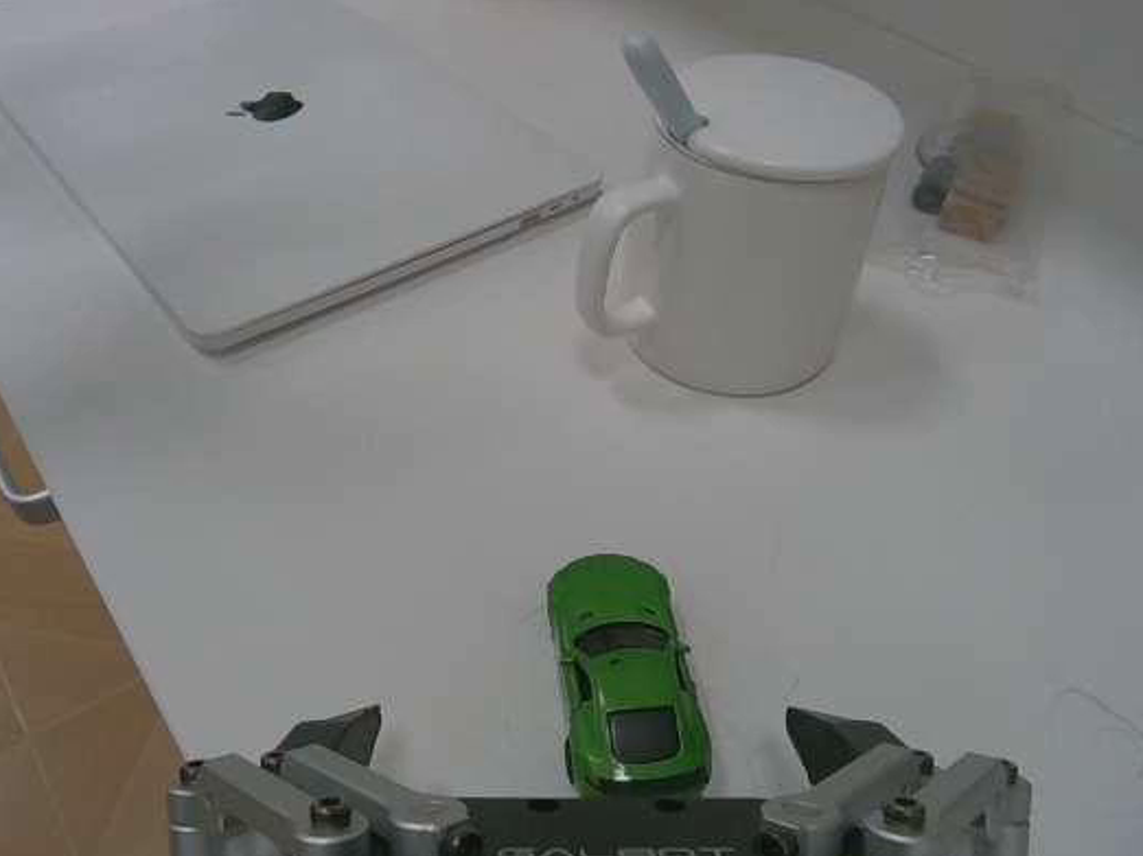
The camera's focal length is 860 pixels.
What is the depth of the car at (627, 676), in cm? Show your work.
Real size ≈ 3.6 cm
Edge pixels: (564, 685), (690, 668)
Apparent size = √((690 - 564)² + (685 - 668)²) = 127 px
Depth = focal length · real size / apparent size = 860 · 3.6 / 127 = 24.4 cm
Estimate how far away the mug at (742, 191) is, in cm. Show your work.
Real size ≈ 12.5 cm
Edge pixels: (702, 391), (771, 54)
Apparent size = √((771 - 702)² + (391 - 54)²) = 344 px
Depth = focal length · real size / apparent size = 860 · 12.5 / 344 = 31.2 cm
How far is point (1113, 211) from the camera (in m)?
0.437
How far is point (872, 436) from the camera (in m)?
0.328
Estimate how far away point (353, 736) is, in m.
0.187
